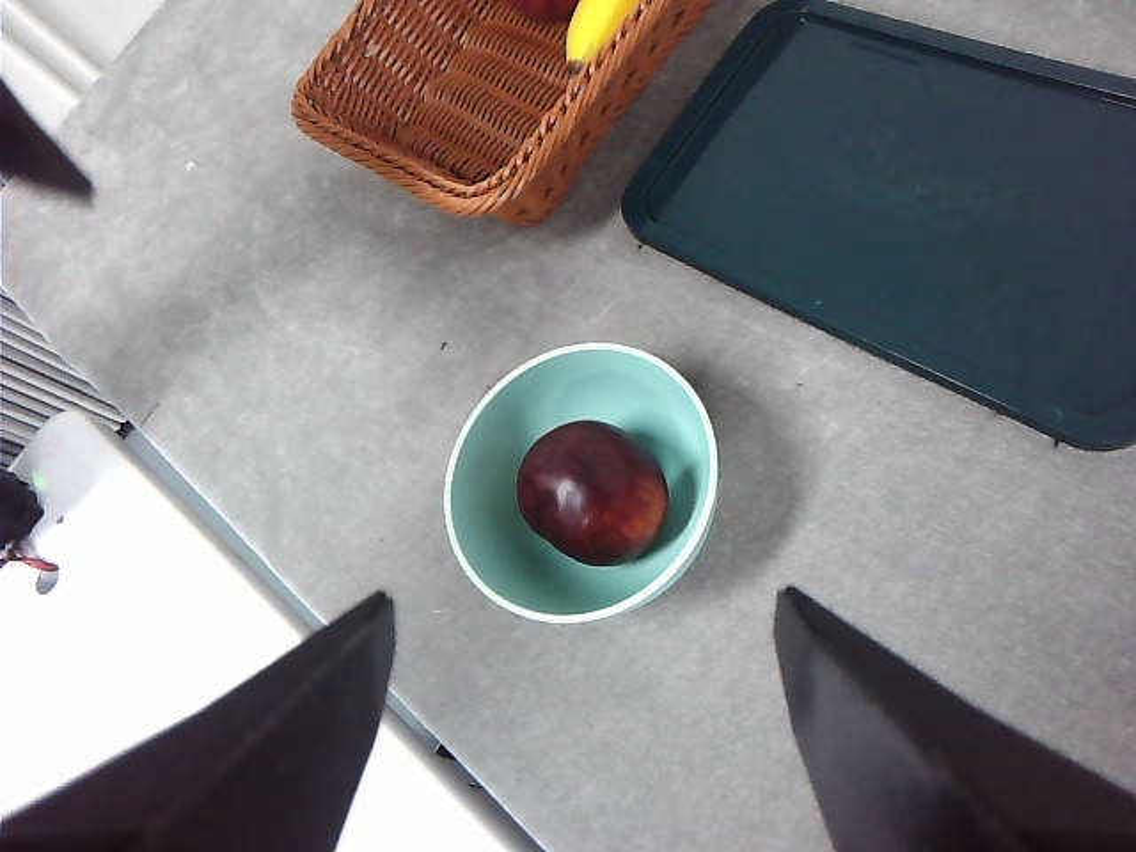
**If the photo were flipped horizontally, which side would the dark tray @ (920,190) be on, right or left?**
left

**Laying a cloth over one half of the frame, left or right, which half leaves the dark tray @ (920,190) uncovered?**
left

